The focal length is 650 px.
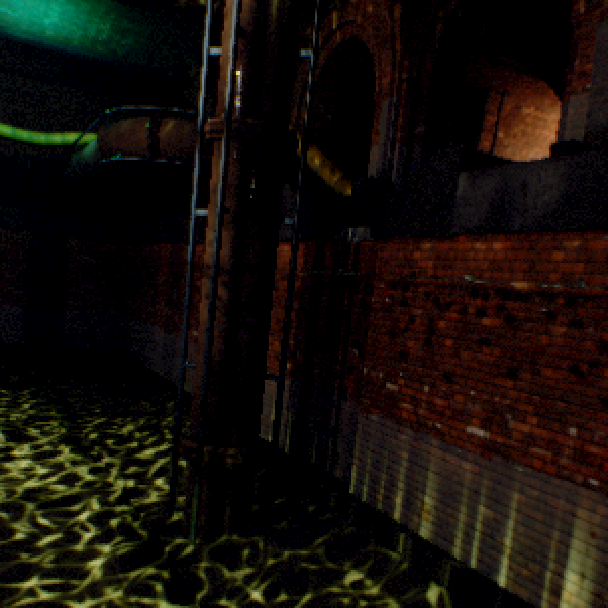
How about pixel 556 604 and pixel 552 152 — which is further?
pixel 552 152

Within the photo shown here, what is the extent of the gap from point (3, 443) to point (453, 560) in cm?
1053

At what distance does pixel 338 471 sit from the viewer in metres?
9.58

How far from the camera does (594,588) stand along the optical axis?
5.18 m

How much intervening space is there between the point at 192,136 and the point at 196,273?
3067 millimetres

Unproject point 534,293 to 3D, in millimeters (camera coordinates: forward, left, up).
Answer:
(6246, -2278, 67)

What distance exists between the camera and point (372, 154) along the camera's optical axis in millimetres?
13322

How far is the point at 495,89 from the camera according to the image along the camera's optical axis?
18238mm

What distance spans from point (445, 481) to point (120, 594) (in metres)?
4.04

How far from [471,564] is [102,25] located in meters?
17.0

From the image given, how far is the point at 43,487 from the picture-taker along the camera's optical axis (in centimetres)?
1069

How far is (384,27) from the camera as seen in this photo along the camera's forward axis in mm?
12710

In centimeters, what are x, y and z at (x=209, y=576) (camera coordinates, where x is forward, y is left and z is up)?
(761, 114, -335)

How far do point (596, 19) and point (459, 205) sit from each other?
11.7 ft

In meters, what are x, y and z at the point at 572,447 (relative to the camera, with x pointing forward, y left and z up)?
(5.59, -2.46, -1.32)

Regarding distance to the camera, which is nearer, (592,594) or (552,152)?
(592,594)

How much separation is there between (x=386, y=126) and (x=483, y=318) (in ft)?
22.6

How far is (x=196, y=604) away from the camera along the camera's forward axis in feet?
23.3

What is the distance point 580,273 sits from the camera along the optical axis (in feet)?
19.0

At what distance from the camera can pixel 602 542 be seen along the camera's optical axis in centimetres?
518
